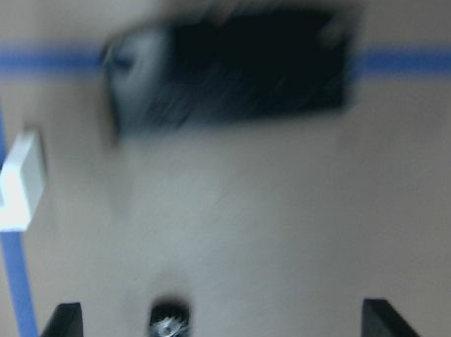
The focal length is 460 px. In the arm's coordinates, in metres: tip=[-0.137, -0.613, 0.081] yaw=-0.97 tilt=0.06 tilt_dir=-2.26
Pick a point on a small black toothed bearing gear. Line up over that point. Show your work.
Small black toothed bearing gear: at (168, 326)
Going straight down, the gripper lands at: (205, 224)
Error right in the image: about -0.021 m
Error up in the image: about -0.064 m
Image right, in the arm's axes = (cos(yaw), sin(yaw)) = (cos(-0.97), sin(-0.97)) = (0.565, -0.825)
Image up, in the arm's axes = (-sin(yaw), cos(yaw)) = (0.825, 0.565)
Move = error right * image right + error up * image up = -0.021 * (0.565, -0.825) + (-0.064) * (0.825, 0.565) = (-0.065, -0.019) m
Goal = tip + move = (-0.137, -0.613) + (-0.065, -0.019) = (-0.202, -0.632) m
Distance to move = sqrt((-0.065)^2 + (-0.019)^2) = 0.068 m
Lined up already (within 0.02 m)? 0.068 >= 0.02, so no
